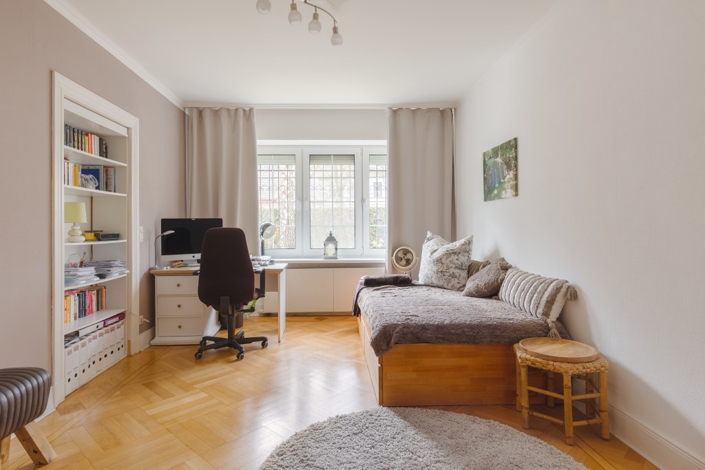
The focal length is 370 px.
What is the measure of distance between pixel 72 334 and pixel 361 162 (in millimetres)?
3538

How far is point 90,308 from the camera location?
2.91 meters

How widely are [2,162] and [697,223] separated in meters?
3.27

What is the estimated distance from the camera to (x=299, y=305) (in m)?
4.54

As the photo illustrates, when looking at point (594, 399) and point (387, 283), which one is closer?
point (594, 399)

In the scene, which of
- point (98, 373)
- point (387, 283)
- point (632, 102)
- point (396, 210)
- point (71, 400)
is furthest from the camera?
point (396, 210)

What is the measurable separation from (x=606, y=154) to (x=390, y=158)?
264cm

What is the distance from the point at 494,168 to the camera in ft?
10.9

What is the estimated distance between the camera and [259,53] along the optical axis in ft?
10.0

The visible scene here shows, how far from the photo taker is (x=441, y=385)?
2.24 metres

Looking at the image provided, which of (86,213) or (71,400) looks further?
(86,213)

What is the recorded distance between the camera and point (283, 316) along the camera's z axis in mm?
3766

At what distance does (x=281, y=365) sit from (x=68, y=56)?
2614 mm

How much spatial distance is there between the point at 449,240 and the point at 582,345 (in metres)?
2.55

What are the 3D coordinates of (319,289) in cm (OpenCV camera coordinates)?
(-41, 67, 454)

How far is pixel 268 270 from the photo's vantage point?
351 centimetres

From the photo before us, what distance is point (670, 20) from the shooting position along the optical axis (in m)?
1.59

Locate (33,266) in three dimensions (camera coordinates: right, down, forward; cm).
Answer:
(-186, 18, 216)

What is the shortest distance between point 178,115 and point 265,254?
192 cm

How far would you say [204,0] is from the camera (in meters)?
2.31

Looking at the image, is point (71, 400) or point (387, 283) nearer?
point (71, 400)

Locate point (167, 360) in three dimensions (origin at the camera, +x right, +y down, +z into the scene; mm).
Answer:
(-1539, 1043, 3092)

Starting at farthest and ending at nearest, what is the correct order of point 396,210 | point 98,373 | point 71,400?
point 396,210 > point 98,373 > point 71,400
